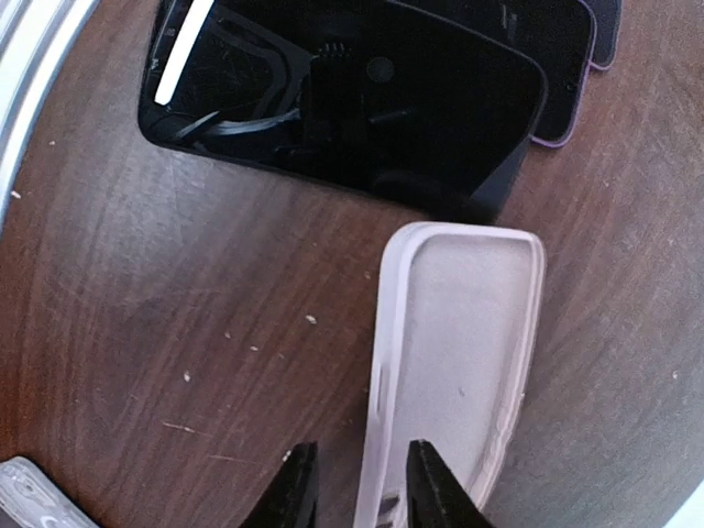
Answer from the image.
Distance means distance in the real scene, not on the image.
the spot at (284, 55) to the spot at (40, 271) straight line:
0.15 m
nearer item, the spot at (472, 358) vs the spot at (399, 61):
the spot at (399, 61)
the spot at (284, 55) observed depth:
0.12 m
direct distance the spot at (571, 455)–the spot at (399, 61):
0.26 m
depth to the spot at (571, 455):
0.20 m
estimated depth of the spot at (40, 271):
0.13 m
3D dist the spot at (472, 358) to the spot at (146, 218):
0.15 m
